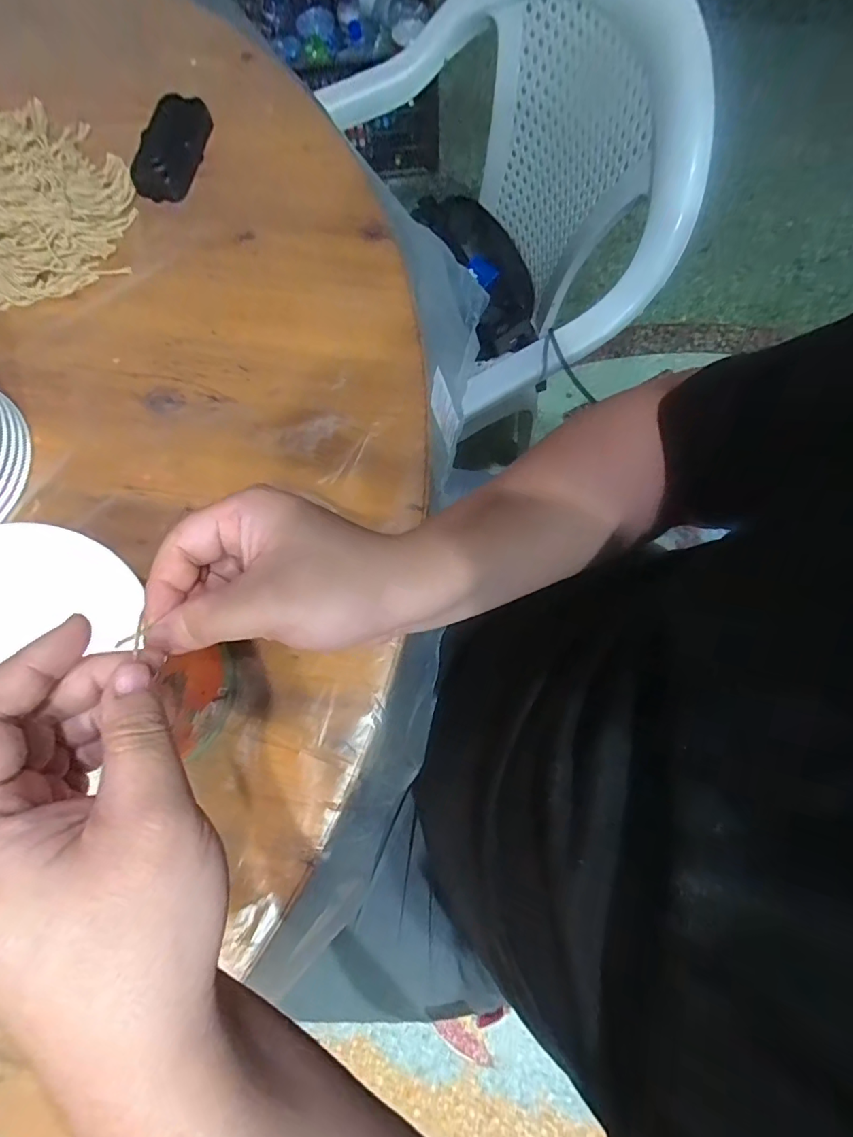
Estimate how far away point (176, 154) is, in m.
0.45
